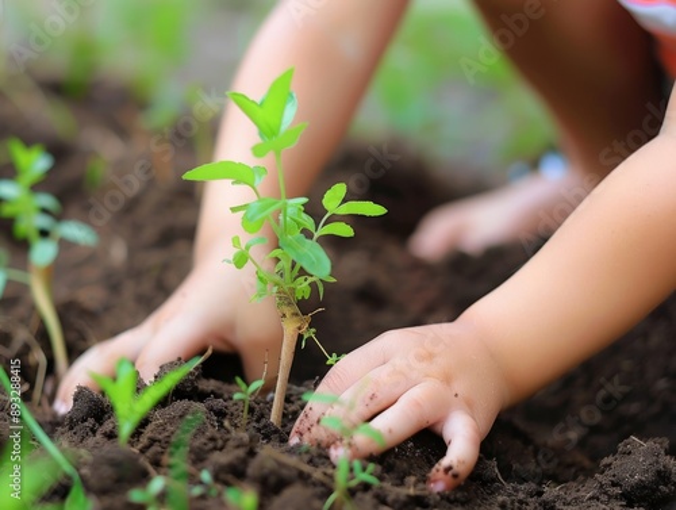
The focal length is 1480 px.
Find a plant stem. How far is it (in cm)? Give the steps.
Position in the image: (287, 348)
Opposite edges: (277, 425), (290, 296)
Size in the image = √((290 − 277)² + (425 − 296)²) = 130 px
Real size ≈ 6.2 cm
Distance = focal length × real size / size in the image = 1480 × 6.2 / 130 = 70.6 cm
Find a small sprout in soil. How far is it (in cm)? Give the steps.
Position in the image: (284, 221)
Opposite edges: (271, 85), (279, 424)
Size in the image = √((279 − 271)² + (424 − 85)²) = 339 px
Real size ≈ 15.5 cm
Distance = focal length × real size / size in the image = 1480 × 15.5 / 339 = 67.7 cm
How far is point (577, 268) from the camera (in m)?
0.767
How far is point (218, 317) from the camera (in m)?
0.837
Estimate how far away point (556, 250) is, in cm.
77.6
